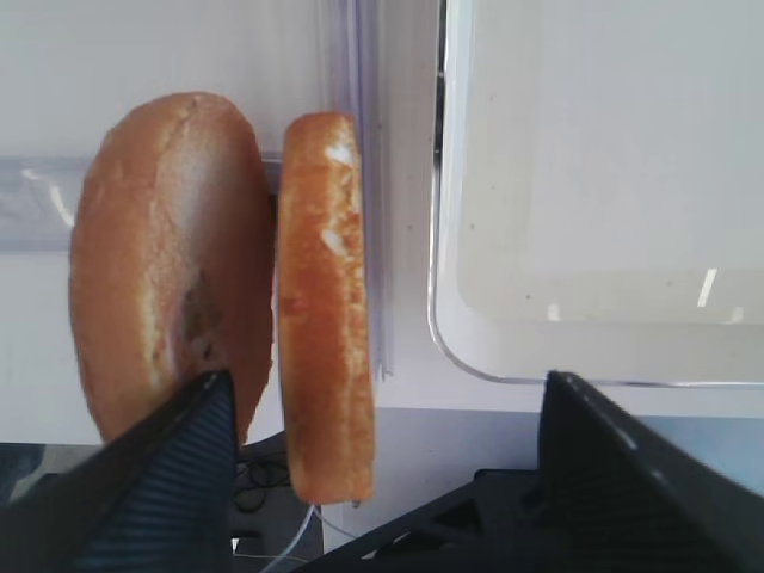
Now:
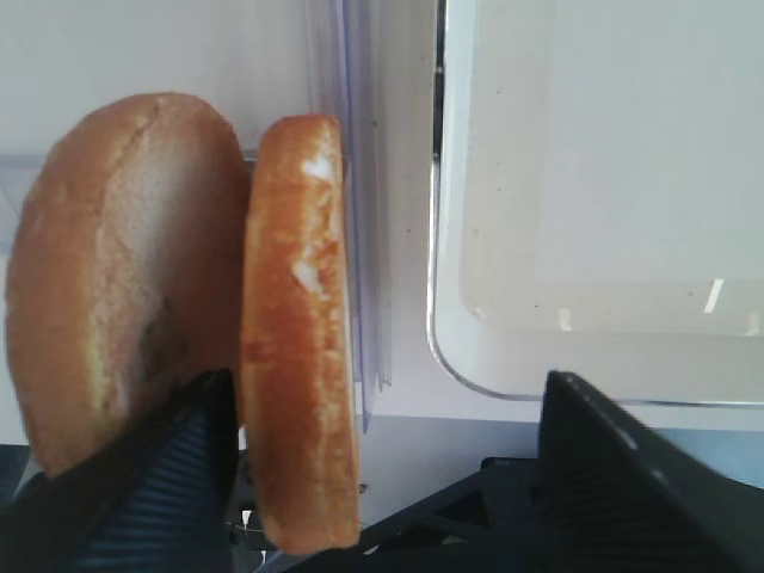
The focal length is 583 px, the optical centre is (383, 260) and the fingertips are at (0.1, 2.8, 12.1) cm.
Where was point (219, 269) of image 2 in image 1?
[243, 254]
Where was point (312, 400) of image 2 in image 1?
[340, 346]
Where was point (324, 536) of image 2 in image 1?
[344, 483]
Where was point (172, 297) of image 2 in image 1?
[207, 271]
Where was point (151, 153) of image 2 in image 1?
[190, 142]
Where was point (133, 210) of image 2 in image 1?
[177, 190]
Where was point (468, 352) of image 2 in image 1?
[466, 340]
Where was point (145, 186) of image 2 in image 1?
[185, 171]
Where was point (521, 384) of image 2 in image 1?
[516, 369]
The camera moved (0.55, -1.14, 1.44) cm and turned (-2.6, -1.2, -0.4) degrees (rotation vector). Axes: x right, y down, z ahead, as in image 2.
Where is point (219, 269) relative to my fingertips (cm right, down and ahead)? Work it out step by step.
Same point in image 1: (243, 254)
Lens distortion: small
Without the rotation = (243, 254) rotated by (2.6, 1.2, 0.4) degrees = (256, 227)
Shift in y = 227 − 269 = -42 px
Pixels from centre = 227 − 260 = -33 px
Depth = (focal length × move down − pixels from centre × move ahead) ÷ shift = (583 × (-1.14) − (-33) × 1.44) ÷ (-42) = (-664.62 − (-47.52)) ÷ (-42) = -617.1 ÷ (-42) = 14.7 cm
Right of the camera = (x − centre x) × depth ÷ focal length = (219 − 383) × 14.7 ÷ 583 = -4.1 cm
Down from the camera = (y − centre y) × depth ÷ focal length = (269 − 260) × 14.7 ÷ 583 = 0.2 cm
From the fingertips = (right, down, depth) − fingertips = (-4.1, 0.2, 14.7) − (0.1, 2.8, 12.1) = (-4.2, -2.6, 2.6) cm
Between the fingers? no
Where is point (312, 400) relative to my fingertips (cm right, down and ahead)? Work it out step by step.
Same point in image 1: (340, 346)
Lens distortion: small
Without the rotation = (340, 346) rotated by (2.6, 1.2, 0.4) degrees = (352, 319)
Shift in y = 319 − 400 = -81 px
Pixels from centre = 319 − 260 = 59 px
Depth = (focal length × move down − pixels from centre × move ahead) ÷ shift = (583 × (-1.14) − 59 × 1.44) ÷ (-81) = (-664.62 − 84.96) ÷ (-81) = -749.58 ÷ (-81) = 9.3 cm
Right of the camera = (x − centre x) × depth ÷ focal length = (312 − 383) × 9.3 ÷ 583 = -1.1 cm
Down from the camera = (y − centre y) × depth ÷ focal length = (400 − 260) × 9.3 ÷ 583 = 2.2 cm
From the fingertips = (right, down, depth) − fingertips = (-1.1, 2.2, 9.3) − (0.1, 2.8, 12.1) = (-1.2, -0.6, -2.8) cm
Between the fingers? maybe
